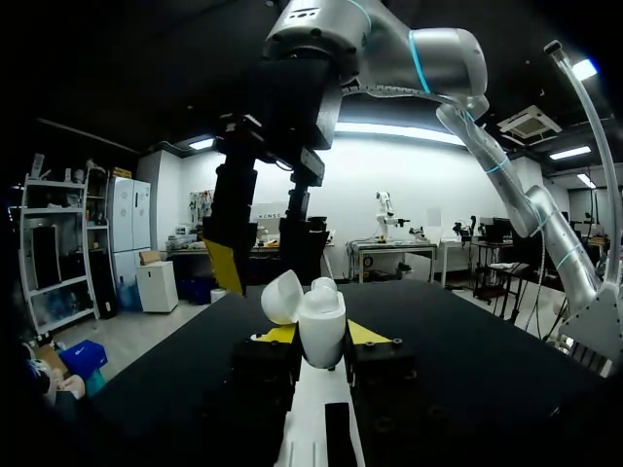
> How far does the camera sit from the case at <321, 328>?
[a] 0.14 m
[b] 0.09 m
b
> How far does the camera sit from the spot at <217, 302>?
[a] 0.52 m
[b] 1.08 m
a
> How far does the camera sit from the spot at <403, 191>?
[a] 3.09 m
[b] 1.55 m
a
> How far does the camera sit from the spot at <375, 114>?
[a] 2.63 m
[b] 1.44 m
a
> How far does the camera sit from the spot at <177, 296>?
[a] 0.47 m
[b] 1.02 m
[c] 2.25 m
c
